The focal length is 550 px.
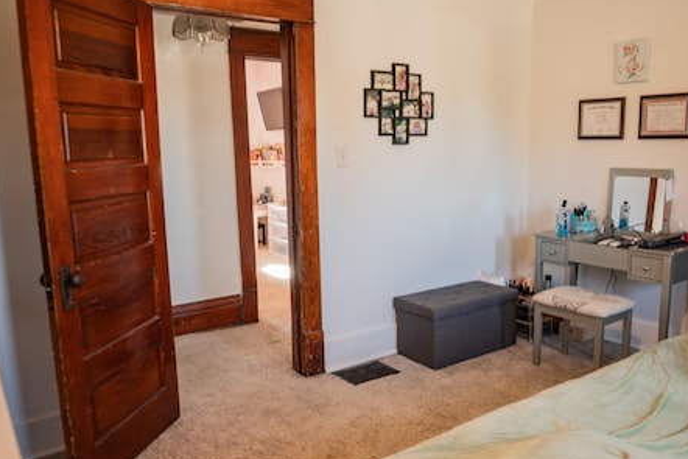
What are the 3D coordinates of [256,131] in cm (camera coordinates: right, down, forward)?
(-118, -133, 747)

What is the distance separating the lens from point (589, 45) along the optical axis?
3.62 meters

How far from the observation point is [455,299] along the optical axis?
3382 millimetres

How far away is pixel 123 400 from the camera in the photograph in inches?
91.5

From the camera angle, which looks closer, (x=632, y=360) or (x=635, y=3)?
(x=632, y=360)

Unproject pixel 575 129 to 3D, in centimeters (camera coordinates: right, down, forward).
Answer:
(163, -70, 377)

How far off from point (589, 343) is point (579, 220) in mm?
839

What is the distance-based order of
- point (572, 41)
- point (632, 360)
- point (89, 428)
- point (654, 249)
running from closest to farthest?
point (632, 360) < point (89, 428) < point (654, 249) < point (572, 41)

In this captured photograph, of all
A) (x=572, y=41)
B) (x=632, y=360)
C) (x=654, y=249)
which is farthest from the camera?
(x=572, y=41)

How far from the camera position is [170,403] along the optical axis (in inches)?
106

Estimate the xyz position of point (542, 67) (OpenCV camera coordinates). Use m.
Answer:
(1.45, -1.18, 3.92)

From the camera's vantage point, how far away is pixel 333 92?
312 centimetres

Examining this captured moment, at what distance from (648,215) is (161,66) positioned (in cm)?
337

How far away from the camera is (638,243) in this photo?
3.12 meters

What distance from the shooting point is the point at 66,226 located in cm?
198

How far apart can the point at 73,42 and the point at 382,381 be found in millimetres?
2243

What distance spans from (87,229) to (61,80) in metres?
0.54

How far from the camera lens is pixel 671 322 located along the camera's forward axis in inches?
131

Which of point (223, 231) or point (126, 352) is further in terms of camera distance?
point (223, 231)

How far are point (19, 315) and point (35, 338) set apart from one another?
4.9 inches

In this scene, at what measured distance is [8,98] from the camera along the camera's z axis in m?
2.28

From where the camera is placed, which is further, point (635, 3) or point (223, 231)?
point (223, 231)

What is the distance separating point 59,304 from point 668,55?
11.4 feet
